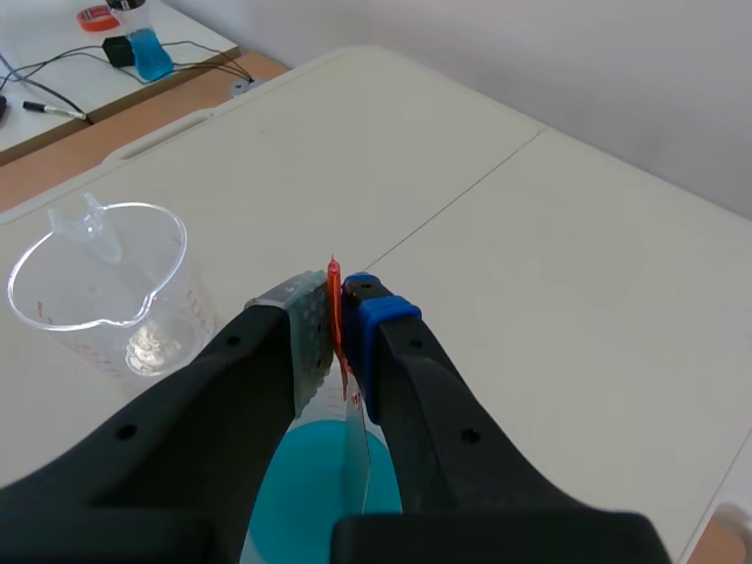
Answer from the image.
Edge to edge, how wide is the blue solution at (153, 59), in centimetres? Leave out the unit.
5.7
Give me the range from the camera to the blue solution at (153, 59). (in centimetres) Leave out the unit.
90.1
